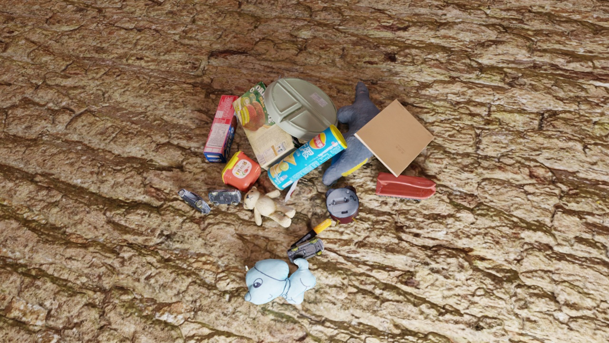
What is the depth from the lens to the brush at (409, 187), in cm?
109.3
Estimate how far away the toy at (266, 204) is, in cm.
112.1
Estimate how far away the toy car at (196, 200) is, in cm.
117.3
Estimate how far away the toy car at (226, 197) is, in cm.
117.1
